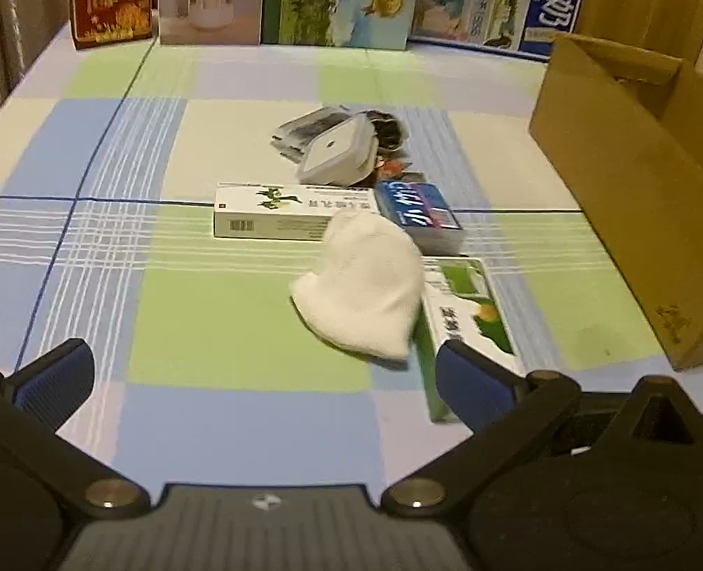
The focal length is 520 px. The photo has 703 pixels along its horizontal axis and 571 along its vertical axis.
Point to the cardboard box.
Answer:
[685, 208]

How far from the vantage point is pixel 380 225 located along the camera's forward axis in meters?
0.328

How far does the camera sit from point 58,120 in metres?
0.451

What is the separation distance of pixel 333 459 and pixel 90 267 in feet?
0.710

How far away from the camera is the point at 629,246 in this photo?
41.5cm

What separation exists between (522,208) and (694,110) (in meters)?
0.306

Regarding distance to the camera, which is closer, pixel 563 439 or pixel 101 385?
pixel 563 439

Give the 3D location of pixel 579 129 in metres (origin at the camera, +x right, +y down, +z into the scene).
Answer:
(0.233, -0.146, 0.470)

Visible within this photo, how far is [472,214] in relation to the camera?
1.487ft

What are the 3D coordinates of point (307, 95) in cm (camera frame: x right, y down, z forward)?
(-4.6, -21.0, 55.0)

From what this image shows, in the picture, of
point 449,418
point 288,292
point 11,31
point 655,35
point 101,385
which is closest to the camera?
point 101,385

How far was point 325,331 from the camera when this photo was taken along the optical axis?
1.072 feet

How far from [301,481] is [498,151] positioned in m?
0.406

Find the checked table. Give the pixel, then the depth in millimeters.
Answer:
(210, 431), 278 millimeters

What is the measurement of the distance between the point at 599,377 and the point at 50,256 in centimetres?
41.3

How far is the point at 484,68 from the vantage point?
0.683 m

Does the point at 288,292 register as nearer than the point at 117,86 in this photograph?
Yes

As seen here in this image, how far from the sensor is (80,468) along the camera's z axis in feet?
0.209

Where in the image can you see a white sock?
(367,295)

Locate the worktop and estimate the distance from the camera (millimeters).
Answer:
(210,334), 325 millimeters

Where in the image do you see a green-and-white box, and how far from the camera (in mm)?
(465,313), 331 mm

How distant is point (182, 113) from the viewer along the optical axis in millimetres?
491
